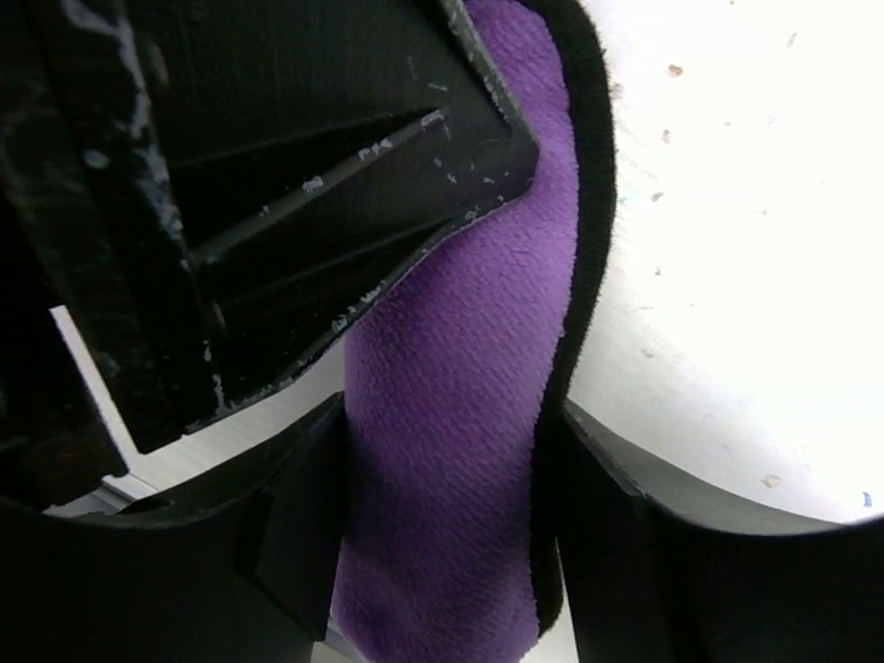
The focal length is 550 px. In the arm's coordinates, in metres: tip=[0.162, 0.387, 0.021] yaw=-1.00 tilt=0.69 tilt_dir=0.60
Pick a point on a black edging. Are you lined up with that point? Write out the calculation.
Black edging: pixel (572, 31)
Where the gripper would land if lowered vertically: (448, 405)
Gap right in the picture ~ 0.027 m
Gap up in the picture ~ 0.086 m
Picture right, in the arm's axes = (cos(yaw), sin(yaw)) = (cos(-1.00), sin(-1.00)) = (0.540, -0.841)
Picture up, in the arm's axes = (-sin(yaw), cos(yaw)) = (0.841, 0.540)
Move = gap right * picture right + gap up * picture up = 0.027 * (0.540, -0.841) + 0.086 * (0.841, 0.540) = (0.087, 0.024) m
Goal = tip + move = (0.162, 0.387) + (0.087, 0.024) = (0.249, 0.411) m
Distance to move = sqrt(0.087**2 + 0.024**2) = 0.090 m
Lined up (within 0.02 m)? 0.090 >= 0.02, so no
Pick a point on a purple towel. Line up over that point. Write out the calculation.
Purple towel: pixel (462, 359)
Where the gripper would land if lowered vertically: (448, 405)
Gap right in the picture ~ 0.005 m
Gap up in the picture ~ 0.021 m
Picture right, in the arm's axes = (cos(yaw), sin(yaw)) = (cos(-1.00), sin(-1.00)) = (0.540, -0.841)
Picture up, in the arm's axes = (-sin(yaw), cos(yaw)) = (0.841, 0.540)
Move = gap right * picture right + gap up * picture up = 0.005 * (0.540, -0.841) + 0.021 * (0.841, 0.540) = (0.020, 0.007) m
Goal = tip + move = (0.162, 0.387) + (0.020, 0.007) = (0.182, 0.394) m
Distance to move = sqrt(0.020**2 + 0.007**2) = 0.021 m
Lined up to begin with (within 0.02 m)? 0.021 >= 0.02, so no
